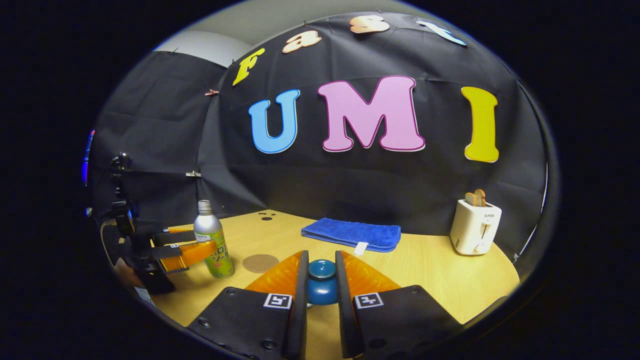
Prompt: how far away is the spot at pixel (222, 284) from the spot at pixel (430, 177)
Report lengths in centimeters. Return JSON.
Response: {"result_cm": 70.6}

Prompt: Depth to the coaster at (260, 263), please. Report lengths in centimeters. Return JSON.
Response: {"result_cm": 37.2}

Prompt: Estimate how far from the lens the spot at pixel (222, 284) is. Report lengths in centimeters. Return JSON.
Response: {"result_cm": 24.2}

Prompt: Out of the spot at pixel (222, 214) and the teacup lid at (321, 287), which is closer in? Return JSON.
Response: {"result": "teacup lid at (321, 287)"}

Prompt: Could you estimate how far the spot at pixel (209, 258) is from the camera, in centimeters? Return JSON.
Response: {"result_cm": 24.7}

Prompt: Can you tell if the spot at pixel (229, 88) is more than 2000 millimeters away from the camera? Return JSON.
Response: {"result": false}

